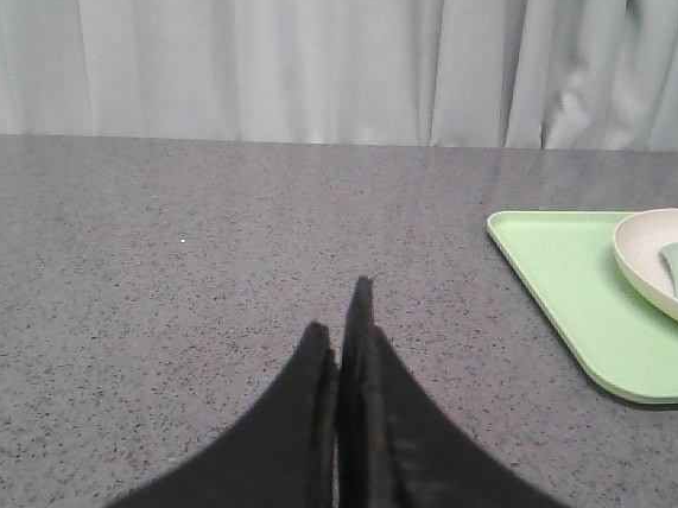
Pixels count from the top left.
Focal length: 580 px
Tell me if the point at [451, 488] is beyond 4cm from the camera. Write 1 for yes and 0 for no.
1
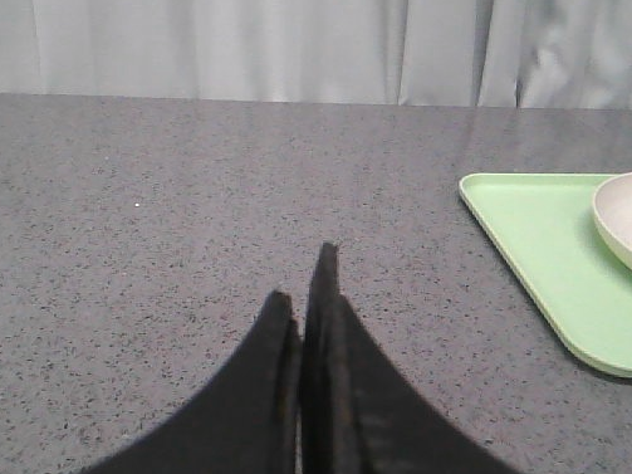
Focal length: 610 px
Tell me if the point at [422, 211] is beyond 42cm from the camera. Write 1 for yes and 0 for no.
1
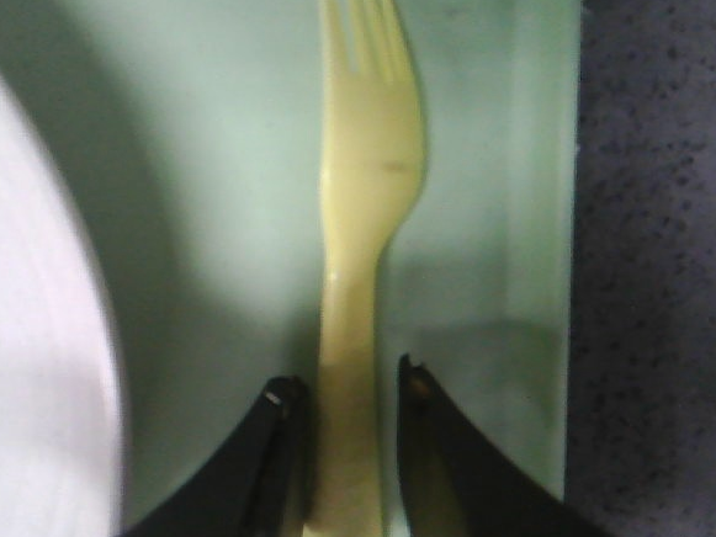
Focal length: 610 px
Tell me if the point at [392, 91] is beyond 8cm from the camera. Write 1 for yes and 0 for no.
1
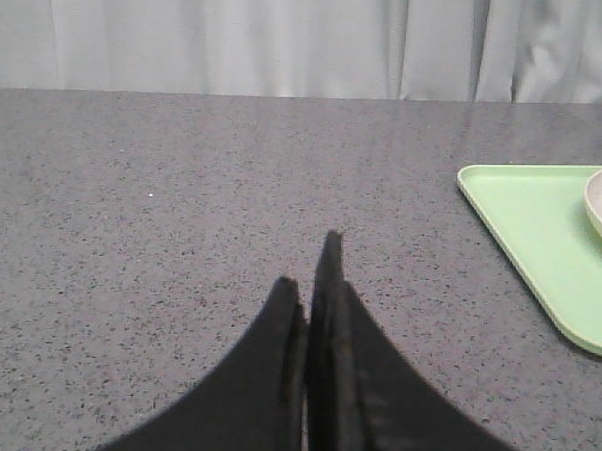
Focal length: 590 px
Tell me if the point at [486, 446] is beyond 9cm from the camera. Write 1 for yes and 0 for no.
0
